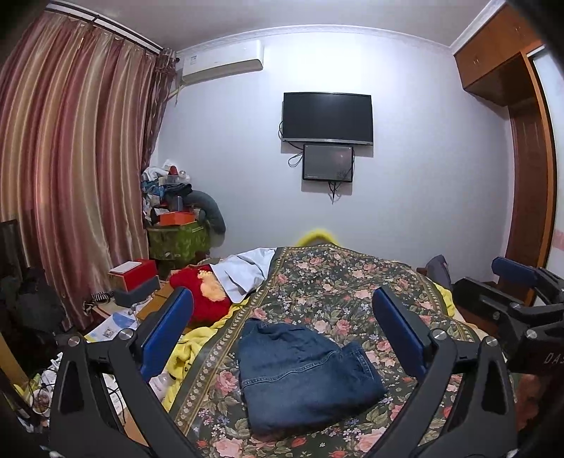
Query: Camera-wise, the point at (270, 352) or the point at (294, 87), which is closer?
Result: the point at (270, 352)
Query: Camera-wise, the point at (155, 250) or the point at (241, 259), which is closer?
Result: the point at (241, 259)
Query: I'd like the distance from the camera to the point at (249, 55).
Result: 150 centimetres
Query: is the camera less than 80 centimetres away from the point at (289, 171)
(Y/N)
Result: N
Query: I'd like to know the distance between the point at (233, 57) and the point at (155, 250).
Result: 190 centimetres
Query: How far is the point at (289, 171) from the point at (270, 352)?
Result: 158 centimetres
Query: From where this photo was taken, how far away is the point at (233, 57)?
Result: 153 centimetres
